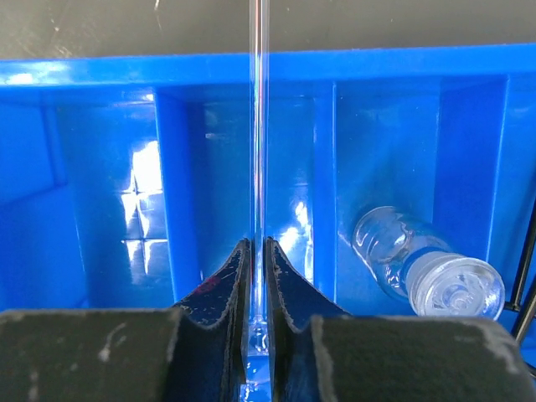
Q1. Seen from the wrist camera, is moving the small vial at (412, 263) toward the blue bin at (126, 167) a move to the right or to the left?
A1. Left

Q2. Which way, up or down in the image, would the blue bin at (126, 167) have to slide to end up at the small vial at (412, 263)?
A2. Down

